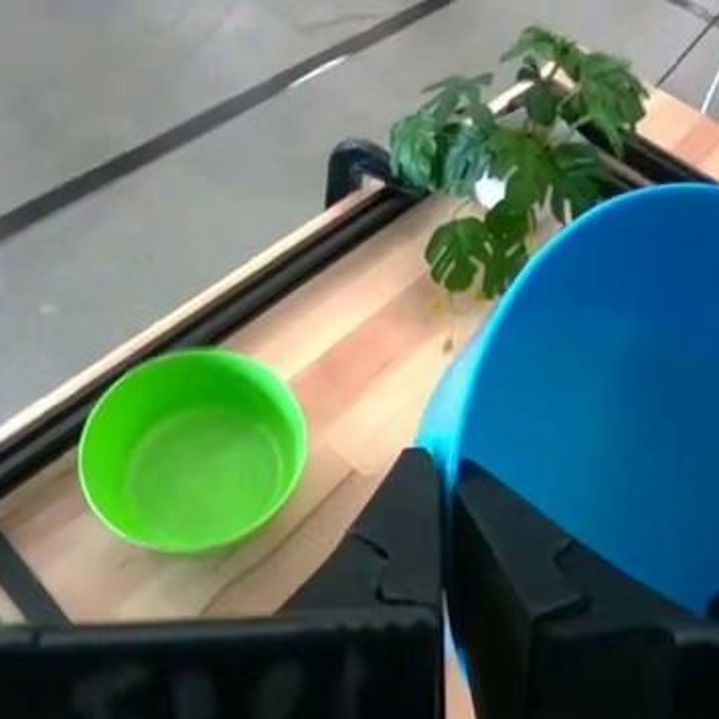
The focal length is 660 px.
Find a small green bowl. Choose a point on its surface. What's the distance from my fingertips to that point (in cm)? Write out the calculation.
Where the fingertips would meet: at (451, 485), depth ~ 11.0 cm
Small green bowl: at (193, 444), depth ~ 39.5 cm
Forward = object depth - fingertip depth = 39.5 - 11.0 = 28.5 cm
Right of the fingertips ~ -12.9 cm
Down from the fingertips ~ 2.6 cm
Straight-line distance = sqrt(forward**2 + right**2 + down**2) = sqrt(28.5**2 + (-12.9)**2 + 2.6**2) = 31.4 cm
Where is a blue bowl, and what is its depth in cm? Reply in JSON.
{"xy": [689, 385], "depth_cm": 15.9}
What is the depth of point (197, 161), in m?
1.75
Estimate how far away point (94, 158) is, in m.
1.73
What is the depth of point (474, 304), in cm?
47.9
